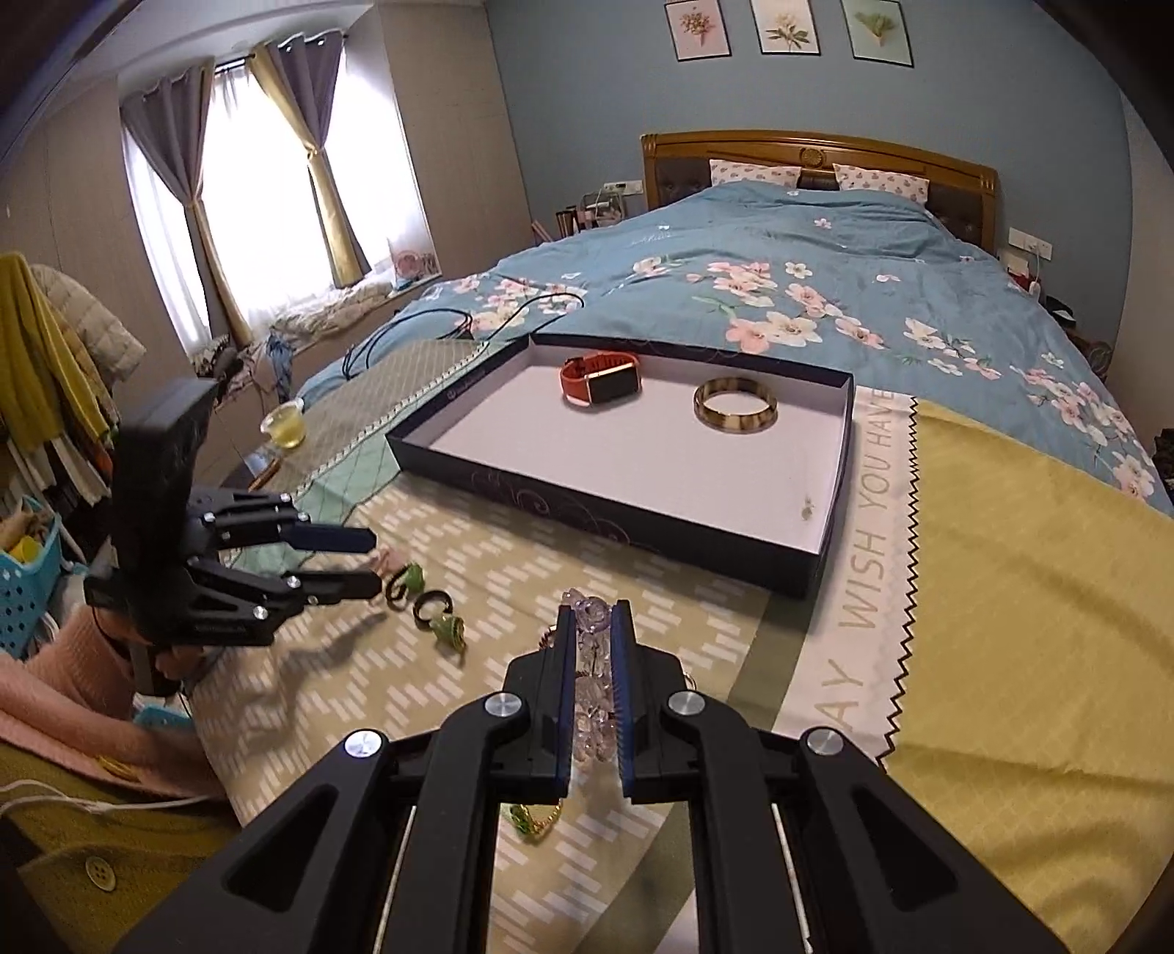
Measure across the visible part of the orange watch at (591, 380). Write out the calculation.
Physical size ≈ 6.2 cm
Edges: (561, 386), (638, 371)
Size in pixels = √((638 - 561)² + (386 - 371)²) = 78 px
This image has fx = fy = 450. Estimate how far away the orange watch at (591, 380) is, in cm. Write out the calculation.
Depth = focal length × physical size / size in pixels = 450 × 6.2 / 78 = 35.8 cm
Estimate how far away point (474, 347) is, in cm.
49.1
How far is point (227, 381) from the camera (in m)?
1.507
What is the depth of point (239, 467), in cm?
38.3
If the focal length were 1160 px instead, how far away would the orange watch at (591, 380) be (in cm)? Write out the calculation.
Depth = focal length × physical size / size in pixels = 1160 × 6.2 / 78 = 92.2 cm
